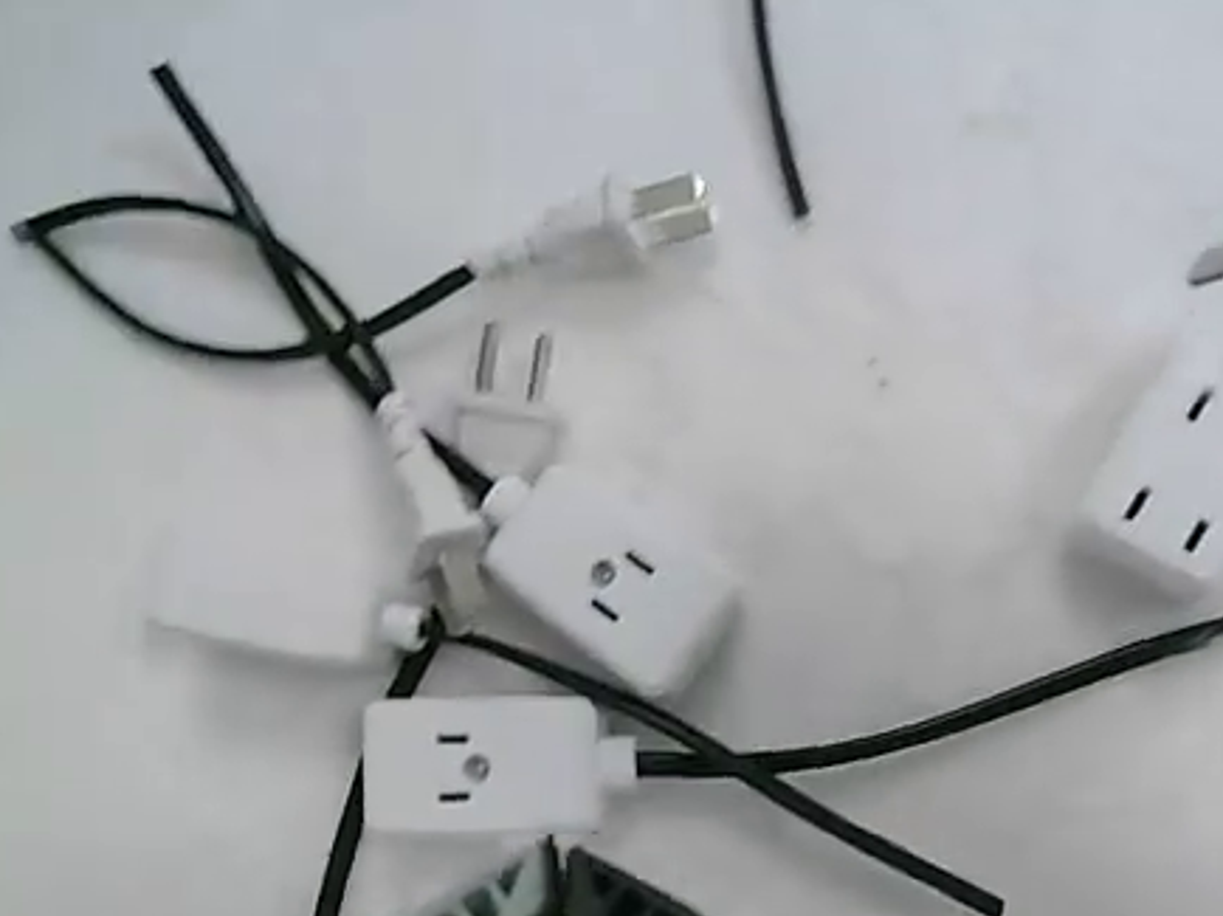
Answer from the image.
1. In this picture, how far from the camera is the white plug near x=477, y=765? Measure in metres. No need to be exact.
The camera is 0.25 m from the white plug near x=477, y=765.
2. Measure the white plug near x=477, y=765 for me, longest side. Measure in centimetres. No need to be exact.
Roughly 5 cm.
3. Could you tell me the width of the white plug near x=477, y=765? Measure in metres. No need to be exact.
That'd be about 0.03 m.
